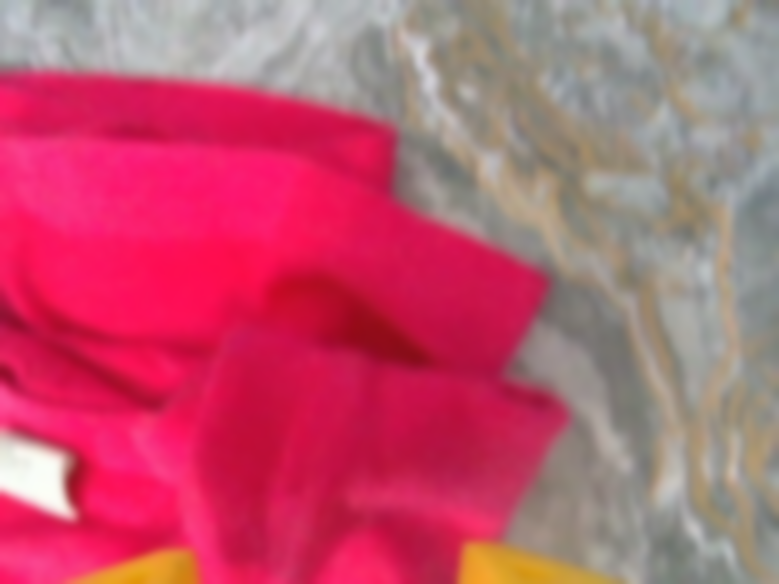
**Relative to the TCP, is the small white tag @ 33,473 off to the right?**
no

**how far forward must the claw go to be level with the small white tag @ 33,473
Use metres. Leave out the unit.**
0.046

